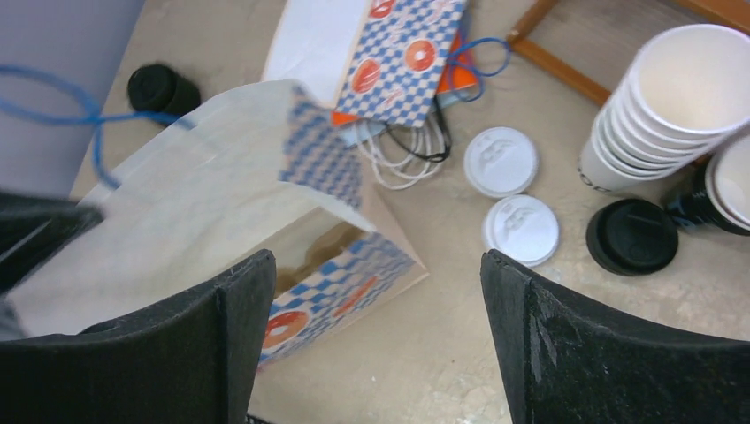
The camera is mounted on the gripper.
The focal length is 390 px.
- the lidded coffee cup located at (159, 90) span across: 6.8 centimeters
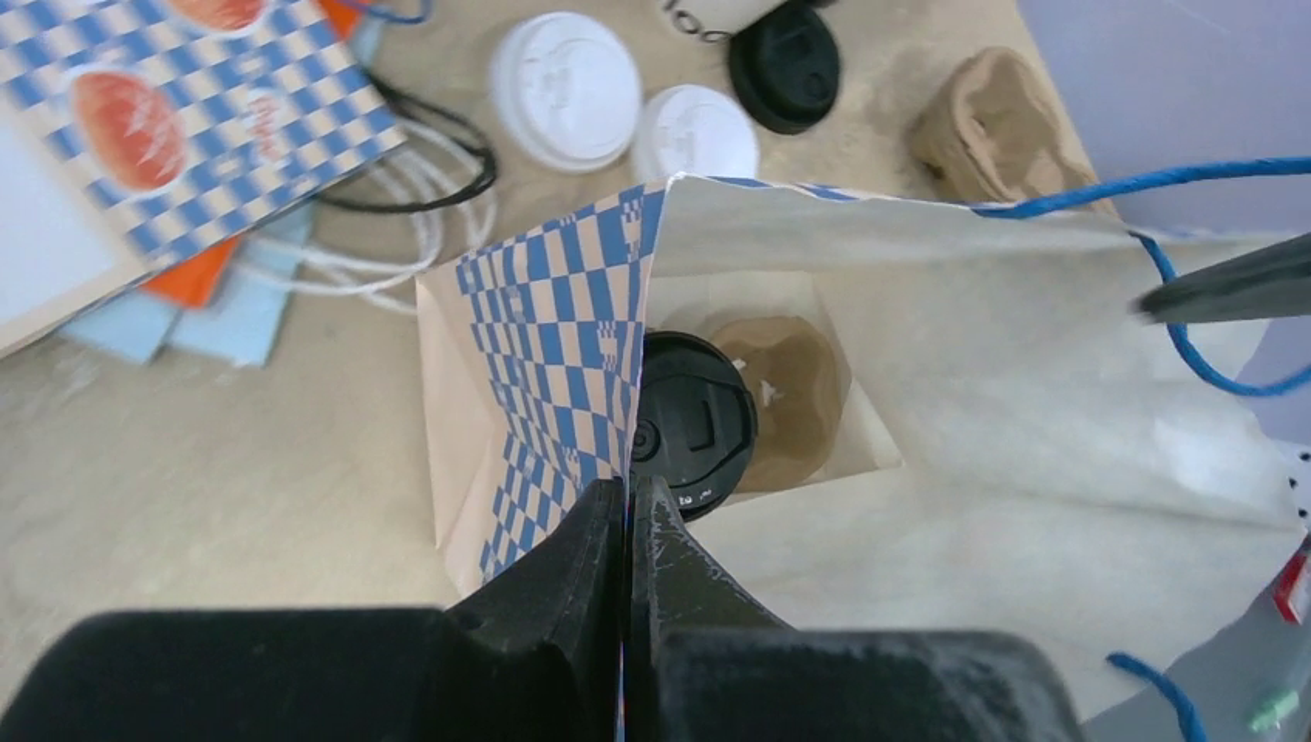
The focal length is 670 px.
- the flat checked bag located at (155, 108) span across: 3.6 centimeters
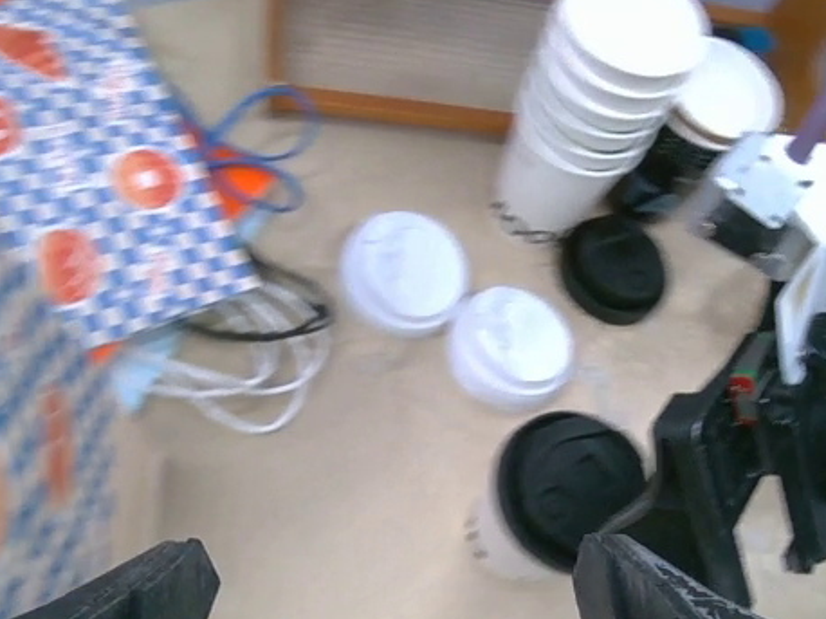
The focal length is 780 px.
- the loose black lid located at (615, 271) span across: 7.9 centimeters
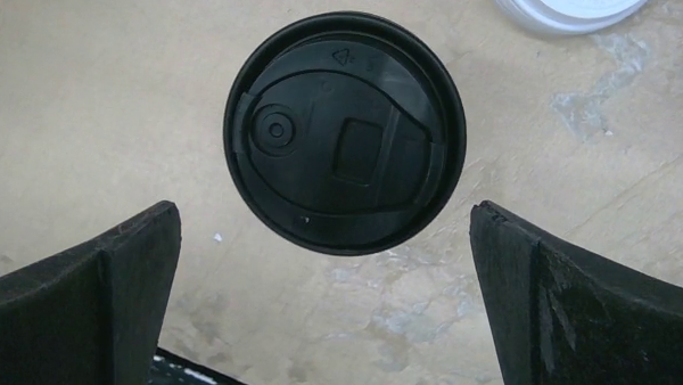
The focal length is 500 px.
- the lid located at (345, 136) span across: 8.4 centimeters
